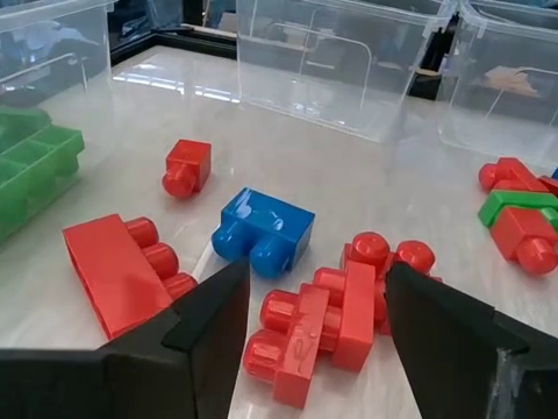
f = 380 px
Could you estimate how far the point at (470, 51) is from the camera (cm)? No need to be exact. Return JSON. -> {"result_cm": 42}
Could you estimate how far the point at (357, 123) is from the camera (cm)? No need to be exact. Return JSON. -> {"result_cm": 48}
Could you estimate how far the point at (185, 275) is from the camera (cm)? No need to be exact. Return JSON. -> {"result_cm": 24}
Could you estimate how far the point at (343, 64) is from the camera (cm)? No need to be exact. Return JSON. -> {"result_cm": 43}
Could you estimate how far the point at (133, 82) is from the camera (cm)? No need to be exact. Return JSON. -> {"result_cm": 53}
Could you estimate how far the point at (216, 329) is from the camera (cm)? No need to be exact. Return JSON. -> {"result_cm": 7}
